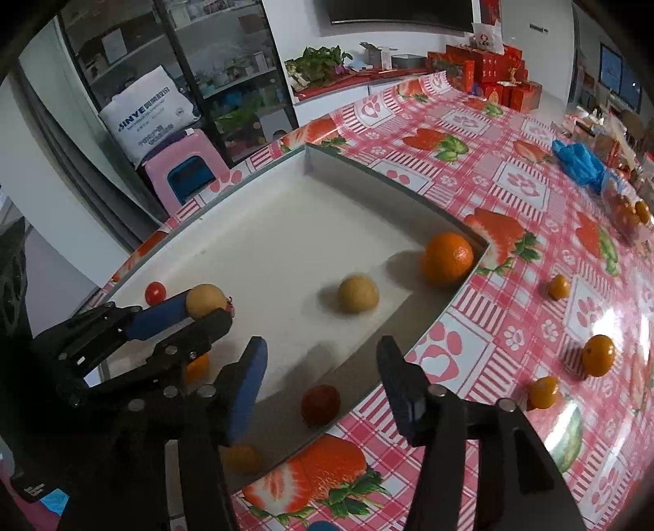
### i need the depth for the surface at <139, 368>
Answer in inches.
approximately 3.6 in

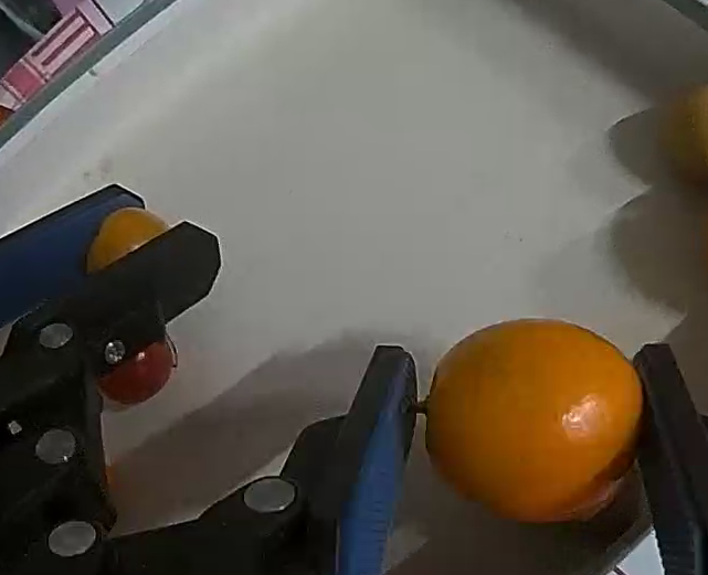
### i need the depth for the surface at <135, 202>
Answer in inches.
approximately 6.5 in

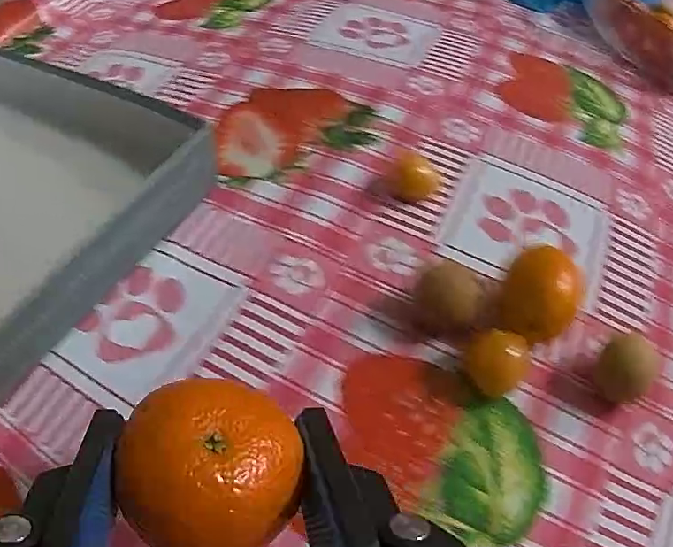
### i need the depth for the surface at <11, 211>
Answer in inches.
approximately 9.0 in

